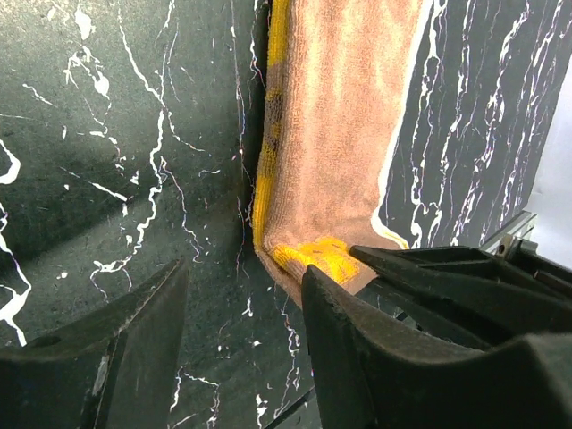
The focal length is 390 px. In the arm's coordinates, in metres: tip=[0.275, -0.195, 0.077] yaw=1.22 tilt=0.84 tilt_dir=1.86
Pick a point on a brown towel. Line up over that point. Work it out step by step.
Brown towel: pixel (342, 40)
Where the gripper would land: (163, 219)
Error right in the image ≈ 0.112 m
Error up in the image ≈ 0.081 m
Image right, in the arm's axes = (cos(yaw), sin(yaw)) = (cos(1.22), sin(1.22)) = (0.344, 0.939)
Image up, in the arm's axes = (-sin(yaw), cos(yaw)) = (-0.939, 0.344)
Move = error right × image right + error up × image up = 0.112 × (0.344, 0.939) + 0.081 × (-0.939, 0.344) = (-0.038, 0.133) m
Goal = tip + move = (0.275, -0.195) + (-0.038, 0.133) = (0.237, -0.062) m
Distance to move = √((-0.038)² + 0.133²) = 0.138 m
Lined up already (within 0.02 m)? 0.138 ≥ 0.02, so no
